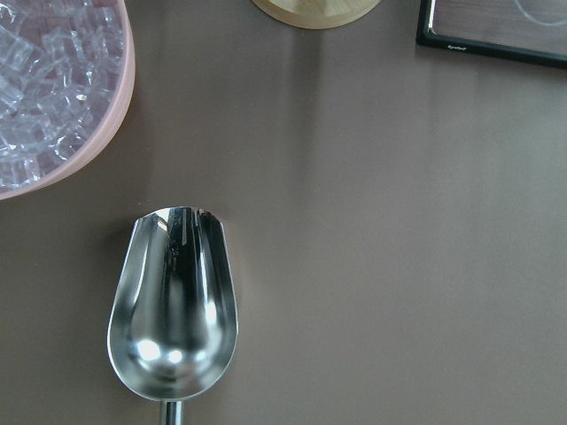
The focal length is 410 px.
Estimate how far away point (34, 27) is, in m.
0.298
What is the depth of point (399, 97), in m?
0.356
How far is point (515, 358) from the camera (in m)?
0.359
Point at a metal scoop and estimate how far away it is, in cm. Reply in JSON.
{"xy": [174, 323], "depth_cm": 31.8}
